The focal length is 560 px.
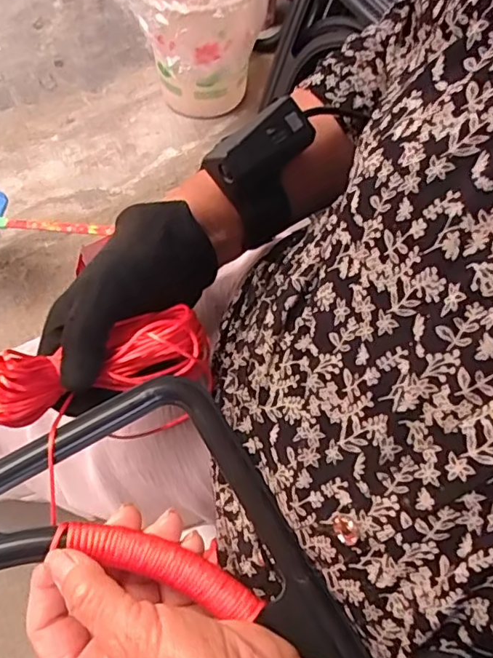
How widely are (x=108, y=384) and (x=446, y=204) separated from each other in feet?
0.663

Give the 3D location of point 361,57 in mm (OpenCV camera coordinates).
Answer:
(74, -177, 382)

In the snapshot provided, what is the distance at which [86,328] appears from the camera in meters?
0.300

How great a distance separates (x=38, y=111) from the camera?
1.097 metres

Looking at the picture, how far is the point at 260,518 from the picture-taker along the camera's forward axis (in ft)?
0.929

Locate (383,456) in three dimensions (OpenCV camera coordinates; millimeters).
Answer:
(52, 50, 217)

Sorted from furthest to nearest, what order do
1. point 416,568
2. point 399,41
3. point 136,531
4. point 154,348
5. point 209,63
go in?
1. point 209,63
2. point 399,41
3. point 154,348
4. point 136,531
5. point 416,568

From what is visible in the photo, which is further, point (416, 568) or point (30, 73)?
point (30, 73)

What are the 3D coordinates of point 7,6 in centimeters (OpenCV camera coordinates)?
(-52.1, -69.4, 120.6)

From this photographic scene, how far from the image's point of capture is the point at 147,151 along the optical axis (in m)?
1.049

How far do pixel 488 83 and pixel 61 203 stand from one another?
2.993 feet

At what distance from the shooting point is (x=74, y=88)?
111.5cm

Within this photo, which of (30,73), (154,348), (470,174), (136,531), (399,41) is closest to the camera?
(470,174)

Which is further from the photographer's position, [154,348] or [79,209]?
[79,209]

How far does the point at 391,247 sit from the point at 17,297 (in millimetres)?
820

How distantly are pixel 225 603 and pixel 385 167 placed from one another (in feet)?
0.684

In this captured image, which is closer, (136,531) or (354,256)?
(354,256)

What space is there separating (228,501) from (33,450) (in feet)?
0.353

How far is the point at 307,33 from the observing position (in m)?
0.833

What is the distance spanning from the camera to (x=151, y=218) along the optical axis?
339mm

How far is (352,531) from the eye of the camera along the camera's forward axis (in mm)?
230

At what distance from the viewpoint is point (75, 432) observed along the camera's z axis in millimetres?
283

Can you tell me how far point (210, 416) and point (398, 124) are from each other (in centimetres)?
16.7
